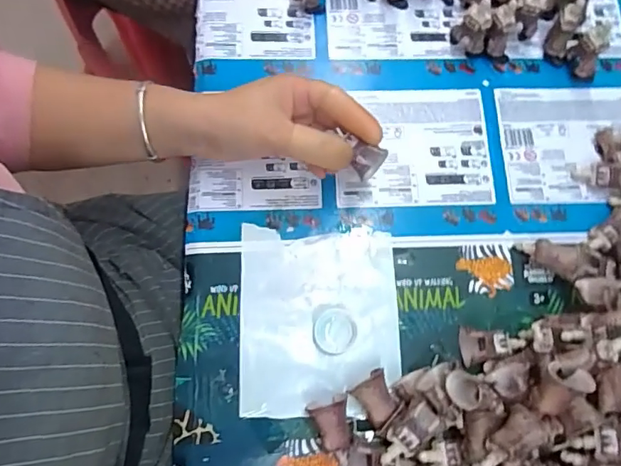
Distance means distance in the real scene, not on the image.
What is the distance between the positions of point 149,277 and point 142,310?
1.31 inches

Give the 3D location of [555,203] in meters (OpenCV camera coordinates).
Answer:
(0.208, -0.025, 0.421)

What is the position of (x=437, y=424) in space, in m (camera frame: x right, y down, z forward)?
(0.087, 0.130, 0.339)

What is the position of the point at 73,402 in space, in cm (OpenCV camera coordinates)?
(-12.8, 9.2, 27.3)

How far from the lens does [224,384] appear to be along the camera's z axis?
0.372 meters

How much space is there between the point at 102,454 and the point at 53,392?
0.171 ft

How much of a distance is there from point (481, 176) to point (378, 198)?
0.300 feet

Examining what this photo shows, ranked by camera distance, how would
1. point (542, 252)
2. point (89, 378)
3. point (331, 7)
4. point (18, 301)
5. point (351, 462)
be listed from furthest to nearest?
point (331, 7) > point (542, 252) > point (351, 462) > point (89, 378) > point (18, 301)

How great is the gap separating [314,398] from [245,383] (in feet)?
0.172

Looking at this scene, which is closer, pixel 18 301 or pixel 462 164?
pixel 18 301

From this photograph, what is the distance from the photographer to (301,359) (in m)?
0.379

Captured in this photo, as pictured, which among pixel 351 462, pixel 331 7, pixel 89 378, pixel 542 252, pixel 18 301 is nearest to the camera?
pixel 18 301

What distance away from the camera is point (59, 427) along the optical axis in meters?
0.265

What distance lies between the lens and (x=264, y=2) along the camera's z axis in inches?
18.30

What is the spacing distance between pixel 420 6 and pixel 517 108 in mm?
133

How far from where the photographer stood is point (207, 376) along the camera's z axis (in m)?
0.372

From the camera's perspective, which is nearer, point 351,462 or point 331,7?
point 351,462

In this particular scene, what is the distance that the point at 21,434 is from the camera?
0.250 metres

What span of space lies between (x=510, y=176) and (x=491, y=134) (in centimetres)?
4.1

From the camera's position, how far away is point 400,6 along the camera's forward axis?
1.537ft

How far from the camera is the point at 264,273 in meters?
0.398

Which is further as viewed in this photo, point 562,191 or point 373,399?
point 562,191

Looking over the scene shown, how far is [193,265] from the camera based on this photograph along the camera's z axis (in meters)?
0.400
